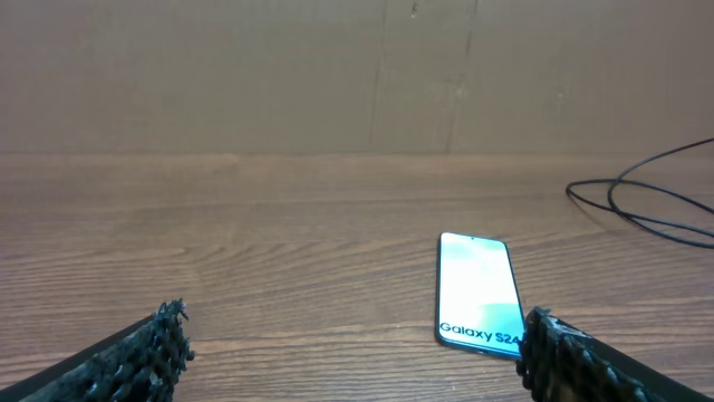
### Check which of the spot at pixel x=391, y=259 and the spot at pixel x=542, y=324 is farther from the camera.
the spot at pixel x=391, y=259

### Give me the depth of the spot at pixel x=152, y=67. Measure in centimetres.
51.5 cm

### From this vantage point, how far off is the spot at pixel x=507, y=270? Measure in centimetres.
36.6 cm

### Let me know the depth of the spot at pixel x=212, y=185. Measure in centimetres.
49.1 cm

